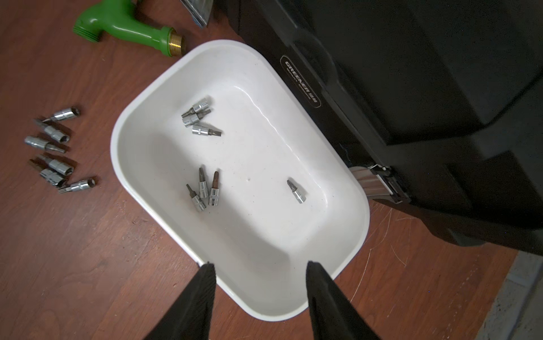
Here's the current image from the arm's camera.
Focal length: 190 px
Sideways distance, fingertips to the green hose nozzle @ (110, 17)? Answer in inches.
Roughly 6.0 inches to the left for the green hose nozzle.
For the gripper to line up with the green hose nozzle, what vertical move in the end effector's frame is needed? Answer in inches.
Estimate: 5.0 inches up.
How far away along the pointing direction is the green hose nozzle from the gripper fingertips? Answer in inches.
I'd say 6.6 inches.
